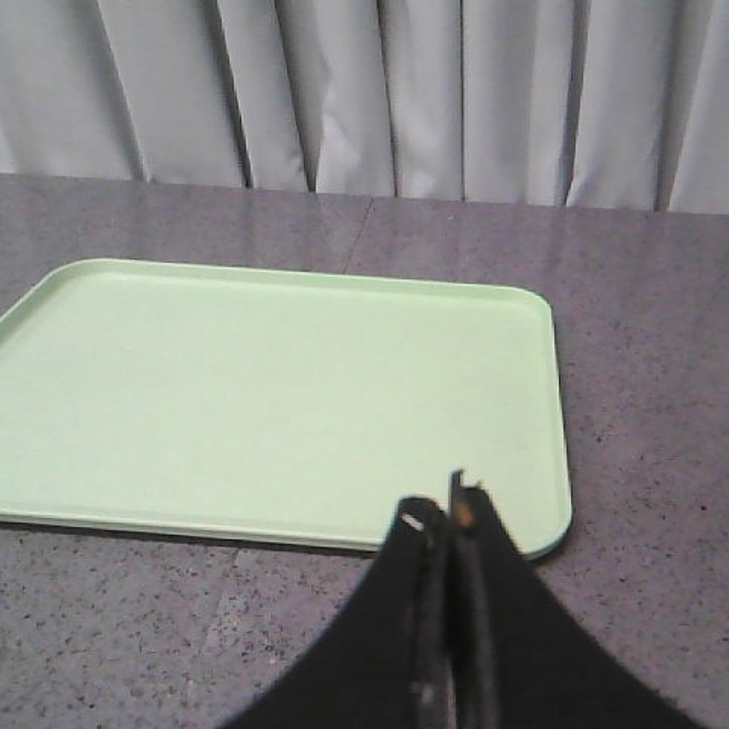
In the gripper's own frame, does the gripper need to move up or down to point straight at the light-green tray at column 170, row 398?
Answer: down
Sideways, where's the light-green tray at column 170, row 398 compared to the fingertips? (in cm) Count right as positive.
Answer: -16.4
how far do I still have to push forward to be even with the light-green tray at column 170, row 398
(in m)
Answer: 0.319
